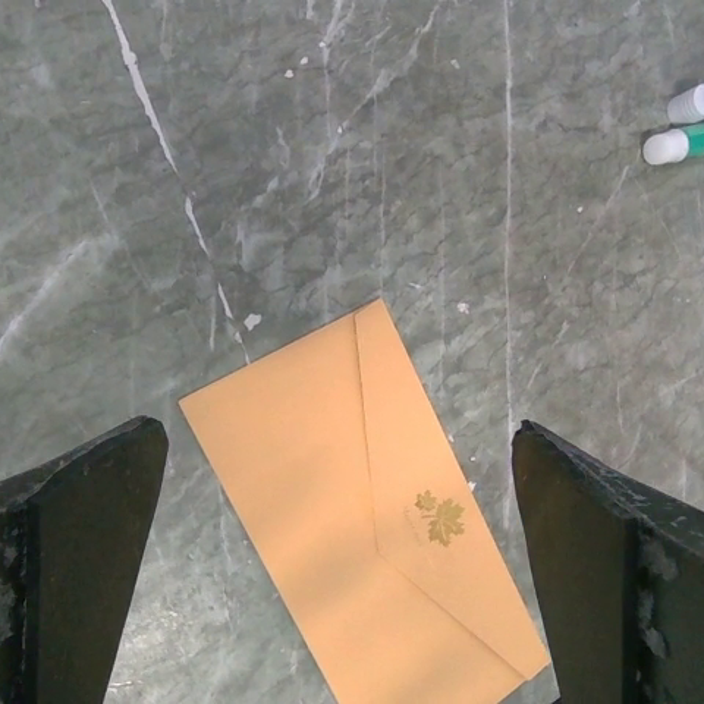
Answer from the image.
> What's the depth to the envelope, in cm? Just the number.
30.8
